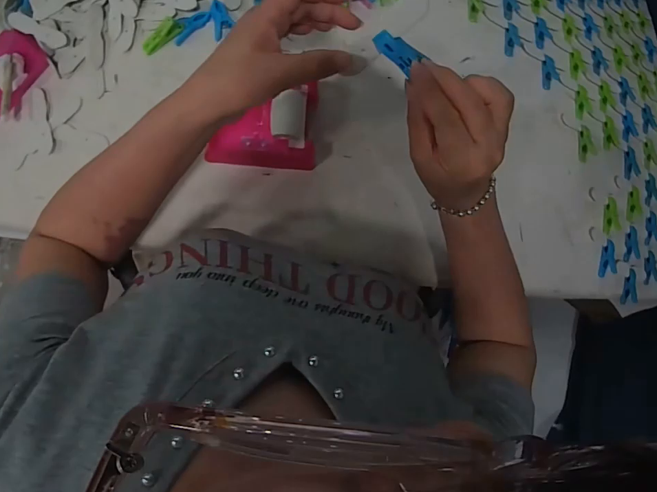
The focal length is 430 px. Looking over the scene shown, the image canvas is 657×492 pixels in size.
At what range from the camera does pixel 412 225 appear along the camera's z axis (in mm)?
475

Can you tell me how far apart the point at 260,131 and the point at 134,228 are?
0.523 ft

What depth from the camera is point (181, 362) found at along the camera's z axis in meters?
0.218

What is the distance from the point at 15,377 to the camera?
172mm

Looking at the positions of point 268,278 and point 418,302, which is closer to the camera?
point 268,278

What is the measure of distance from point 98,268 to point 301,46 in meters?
0.322

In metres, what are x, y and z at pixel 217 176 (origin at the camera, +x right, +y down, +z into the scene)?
(-0.117, -0.074, 0.434)

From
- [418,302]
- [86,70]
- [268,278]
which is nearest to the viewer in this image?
[268,278]

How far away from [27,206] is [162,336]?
0.309m

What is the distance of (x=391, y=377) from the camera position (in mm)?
269

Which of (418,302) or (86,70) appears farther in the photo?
(86,70)

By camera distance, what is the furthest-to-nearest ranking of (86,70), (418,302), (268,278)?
(86,70), (418,302), (268,278)

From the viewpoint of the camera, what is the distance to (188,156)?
0.304 metres

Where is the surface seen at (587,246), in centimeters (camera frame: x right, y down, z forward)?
(37.1, 0.7, 52.1)

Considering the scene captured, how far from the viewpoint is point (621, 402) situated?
0.655m

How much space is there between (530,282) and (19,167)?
64.0 centimetres

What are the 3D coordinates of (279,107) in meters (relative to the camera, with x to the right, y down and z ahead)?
(-0.048, -0.141, 0.413)

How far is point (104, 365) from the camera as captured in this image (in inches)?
7.95

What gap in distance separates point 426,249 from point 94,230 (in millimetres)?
345

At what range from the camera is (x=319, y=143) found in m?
0.453

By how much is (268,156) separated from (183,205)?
0.102 metres

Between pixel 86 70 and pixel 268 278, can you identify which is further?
pixel 86 70

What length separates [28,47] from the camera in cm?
36.5
